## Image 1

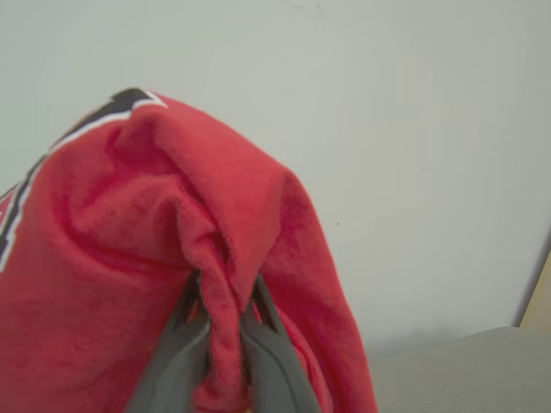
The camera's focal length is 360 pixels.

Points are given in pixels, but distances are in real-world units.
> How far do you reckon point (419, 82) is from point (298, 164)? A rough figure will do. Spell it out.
Twenty-three centimetres.
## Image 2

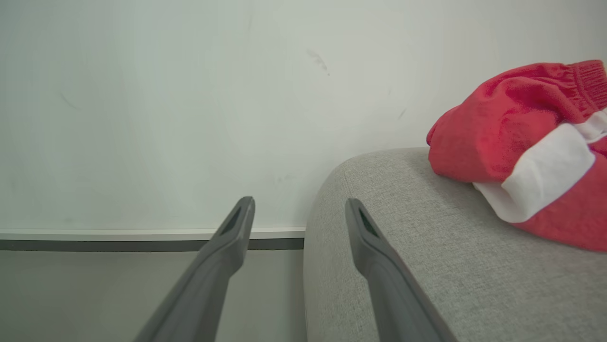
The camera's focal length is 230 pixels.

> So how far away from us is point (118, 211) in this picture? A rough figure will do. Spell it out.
Fifty centimetres.
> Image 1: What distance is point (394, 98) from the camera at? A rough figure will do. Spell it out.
Fifty-six centimetres.
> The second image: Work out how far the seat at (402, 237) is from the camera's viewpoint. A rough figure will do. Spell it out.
Eighteen centimetres.
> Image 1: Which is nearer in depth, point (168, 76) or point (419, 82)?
Point (168, 76).
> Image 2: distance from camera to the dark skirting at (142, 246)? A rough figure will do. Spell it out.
Fifty-six centimetres.
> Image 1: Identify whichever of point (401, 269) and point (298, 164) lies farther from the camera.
Point (401, 269).
